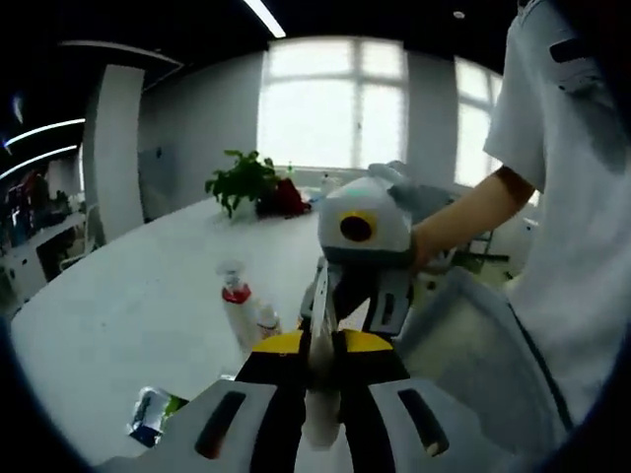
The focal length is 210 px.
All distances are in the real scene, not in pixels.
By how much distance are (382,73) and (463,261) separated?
2.50 meters

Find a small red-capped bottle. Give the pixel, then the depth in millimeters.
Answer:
(235,301), 268 millimeters

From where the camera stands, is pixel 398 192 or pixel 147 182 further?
pixel 147 182

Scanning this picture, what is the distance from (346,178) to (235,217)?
5.210 ft

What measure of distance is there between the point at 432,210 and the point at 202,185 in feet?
9.27

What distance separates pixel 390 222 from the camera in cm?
14.4

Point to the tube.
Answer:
[318,305]

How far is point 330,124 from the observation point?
2199mm

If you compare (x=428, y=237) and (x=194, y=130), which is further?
(x=194, y=130)

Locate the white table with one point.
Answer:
(118, 315)

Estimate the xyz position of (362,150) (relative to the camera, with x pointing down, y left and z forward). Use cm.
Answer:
(-98.8, -49.6, 226.0)

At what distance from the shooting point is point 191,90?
2.08 metres

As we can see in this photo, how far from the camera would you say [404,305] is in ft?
0.46

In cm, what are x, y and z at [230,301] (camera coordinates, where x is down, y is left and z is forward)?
(9.3, 12.7, 26.7)

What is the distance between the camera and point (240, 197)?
92.5cm

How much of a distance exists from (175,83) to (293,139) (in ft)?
7.67

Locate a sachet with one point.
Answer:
(148, 419)

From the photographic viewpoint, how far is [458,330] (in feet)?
0.72

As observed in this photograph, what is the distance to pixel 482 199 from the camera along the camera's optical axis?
0.682 feet

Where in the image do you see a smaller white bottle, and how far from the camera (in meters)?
(264, 320), 0.272 meters

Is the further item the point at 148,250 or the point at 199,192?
the point at 199,192

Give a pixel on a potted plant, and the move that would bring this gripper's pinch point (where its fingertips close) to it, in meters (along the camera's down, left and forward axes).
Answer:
[246, 182], offset (-0.295, 0.336, 0.790)

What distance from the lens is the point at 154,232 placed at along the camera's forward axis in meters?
0.80
